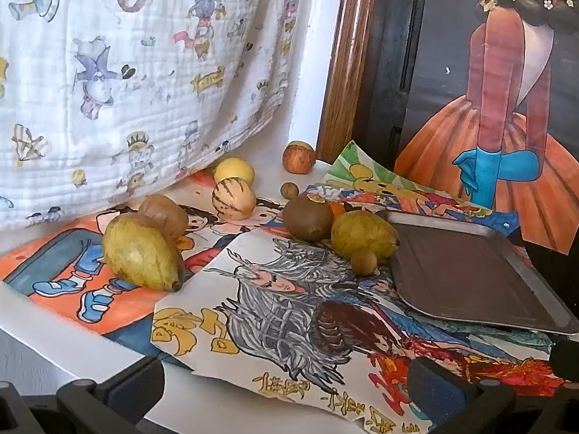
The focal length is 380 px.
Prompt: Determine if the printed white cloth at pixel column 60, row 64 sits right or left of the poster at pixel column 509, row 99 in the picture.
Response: left

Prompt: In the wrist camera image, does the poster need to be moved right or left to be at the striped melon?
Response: left

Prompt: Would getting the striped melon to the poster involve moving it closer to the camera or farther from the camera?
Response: farther

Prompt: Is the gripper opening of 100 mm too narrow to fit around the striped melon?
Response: no

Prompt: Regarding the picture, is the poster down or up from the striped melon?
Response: up

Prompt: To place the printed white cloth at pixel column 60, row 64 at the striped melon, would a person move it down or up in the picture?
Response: down

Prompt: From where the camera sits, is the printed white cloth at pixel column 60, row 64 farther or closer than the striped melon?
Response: closer

